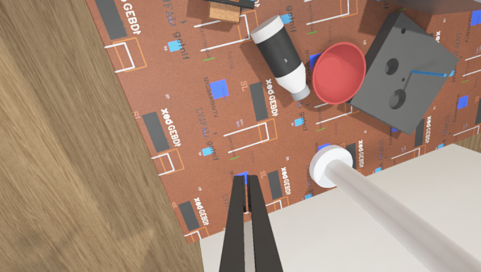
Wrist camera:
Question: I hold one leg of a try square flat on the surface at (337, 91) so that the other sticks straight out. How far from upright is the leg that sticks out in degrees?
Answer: Approx. 48°.

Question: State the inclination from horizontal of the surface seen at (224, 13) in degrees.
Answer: Approx. 0°.

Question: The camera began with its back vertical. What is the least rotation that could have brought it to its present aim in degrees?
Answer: Approx. 64°.

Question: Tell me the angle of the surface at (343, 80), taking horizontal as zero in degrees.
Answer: Approx. 39°.

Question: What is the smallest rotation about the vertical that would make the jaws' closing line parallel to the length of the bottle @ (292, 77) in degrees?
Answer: Approx. 58°.

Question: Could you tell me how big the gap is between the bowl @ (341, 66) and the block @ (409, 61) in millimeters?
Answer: Approx. 6 millimetres.

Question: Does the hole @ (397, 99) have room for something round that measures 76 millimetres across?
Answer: No.

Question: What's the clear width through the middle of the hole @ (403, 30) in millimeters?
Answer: Approx. 10 millimetres.

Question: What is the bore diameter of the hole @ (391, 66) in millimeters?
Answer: Approx. 30 millimetres.

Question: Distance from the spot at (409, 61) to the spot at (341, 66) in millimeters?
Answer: Approx. 129 millimetres.

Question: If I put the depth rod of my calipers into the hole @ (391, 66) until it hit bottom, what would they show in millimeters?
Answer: Approx. 17 millimetres.

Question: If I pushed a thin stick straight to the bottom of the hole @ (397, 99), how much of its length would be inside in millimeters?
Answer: Approx. 13 millimetres.

